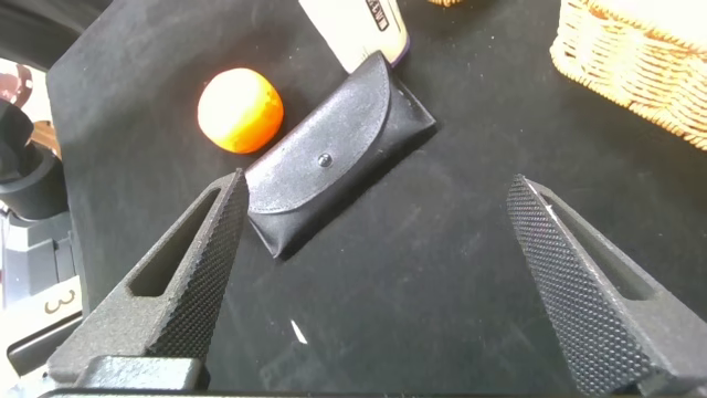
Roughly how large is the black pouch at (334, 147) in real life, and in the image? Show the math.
True size ≈ 15.7 cm
Endpoints: (250, 220), (405, 87)
Apparent size = √((405 - 250)² + (220 - 87)²) = 204 px
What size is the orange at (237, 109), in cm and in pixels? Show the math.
True size ≈ 7.3 cm
Endpoints: (210, 82), (269, 140)
Apparent size = √((269 - 210)² + (140 - 82)²) = 83 px
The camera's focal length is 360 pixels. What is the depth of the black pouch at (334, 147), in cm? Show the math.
Depth = focal length × true size / apparent size = 360 × 15.7 / 204 = 27.7 cm
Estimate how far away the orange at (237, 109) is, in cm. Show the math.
Depth = focal length × true size / apparent size = 360 × 7.3 / 83 = 31.7 cm
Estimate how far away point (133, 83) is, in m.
0.494
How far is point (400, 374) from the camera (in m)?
0.218
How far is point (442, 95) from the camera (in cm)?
27.6
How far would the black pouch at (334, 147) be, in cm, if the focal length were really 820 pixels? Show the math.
Depth = focal length × true size / apparent size = 820 × 15.7 / 204 = 63.1 cm
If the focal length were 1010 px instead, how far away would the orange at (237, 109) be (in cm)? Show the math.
Depth = focal length × true size / apparent size = 1010 × 7.3 / 83 = 88.8 cm
